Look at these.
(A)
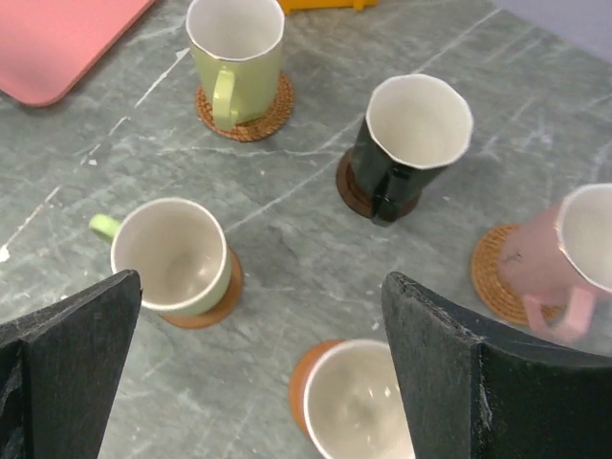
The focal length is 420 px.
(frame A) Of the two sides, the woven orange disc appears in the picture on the right.
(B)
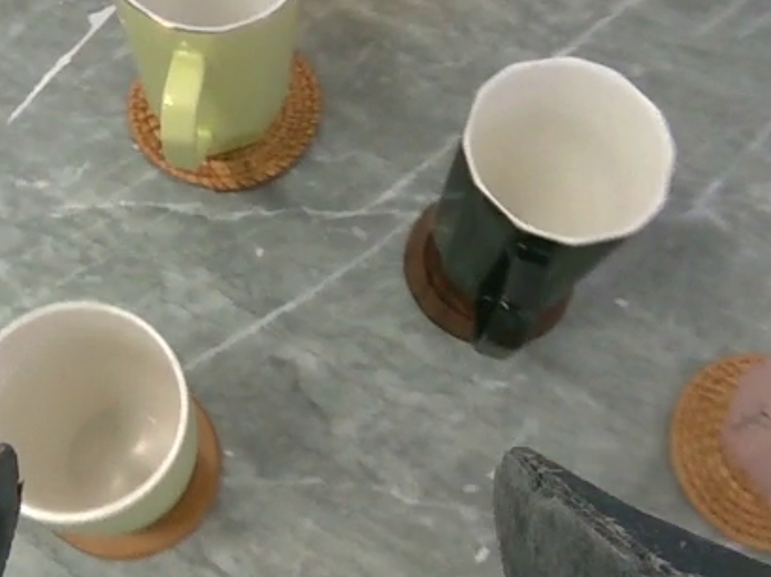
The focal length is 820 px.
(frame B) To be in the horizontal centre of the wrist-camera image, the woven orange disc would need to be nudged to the left.
